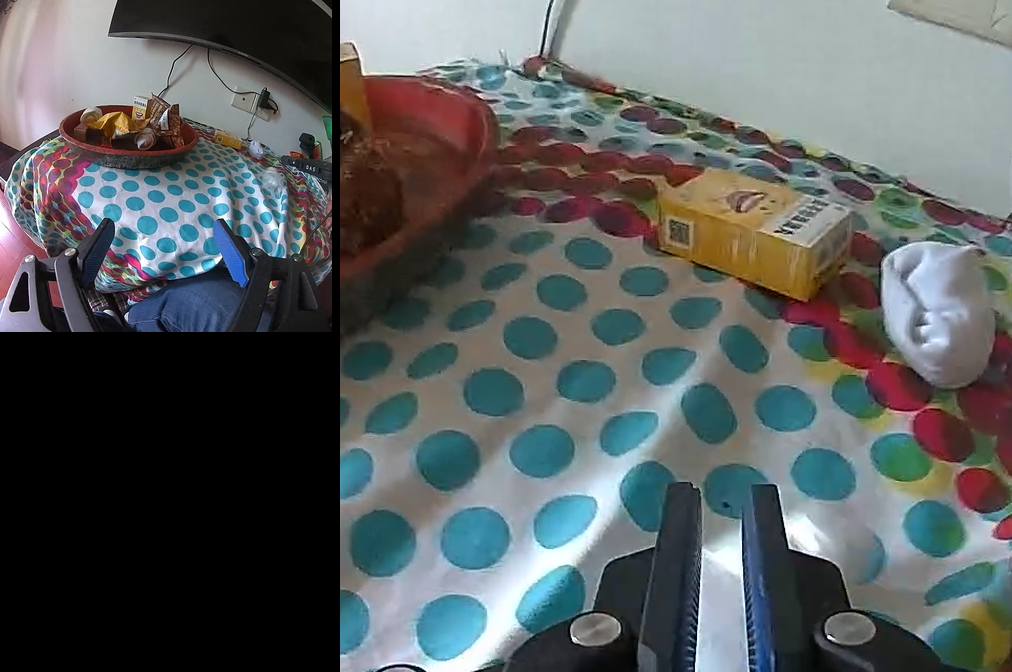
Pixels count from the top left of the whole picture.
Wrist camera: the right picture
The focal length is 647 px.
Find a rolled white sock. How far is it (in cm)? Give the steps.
Pixel: (939, 314)
Opposite edges: (924, 241), (953, 388)
Size in pixels = √((953 - 924)² + (388 - 241)²) = 150 px
Real size ≈ 6.5 cm
Distance from the camera = focal length · real size / size in pixels = 647 · 6.5 / 150 = 28.0 cm
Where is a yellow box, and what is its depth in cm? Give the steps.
Pixel: (754, 241)
Opposite edges: (653, 199), (844, 259)
Size in pixels = √((844 - 653)² + (259 - 199)²) = 200 px
Real size ≈ 10.0 cm
Distance from the camera = focal length · real size / size in pixels = 647 · 10.0 / 200 = 32.4 cm
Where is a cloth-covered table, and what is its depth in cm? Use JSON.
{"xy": [514, 445], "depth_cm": 23.1}
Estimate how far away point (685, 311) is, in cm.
29.8
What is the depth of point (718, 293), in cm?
30.7
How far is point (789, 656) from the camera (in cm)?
7.5
